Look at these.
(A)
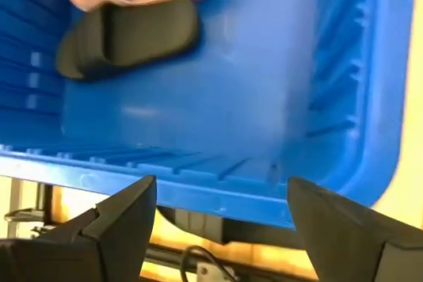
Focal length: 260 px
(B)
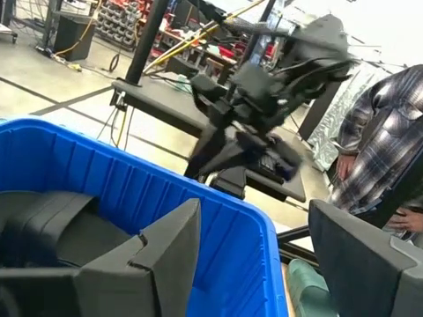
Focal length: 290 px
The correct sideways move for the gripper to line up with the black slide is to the left.
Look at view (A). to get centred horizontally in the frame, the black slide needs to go right.
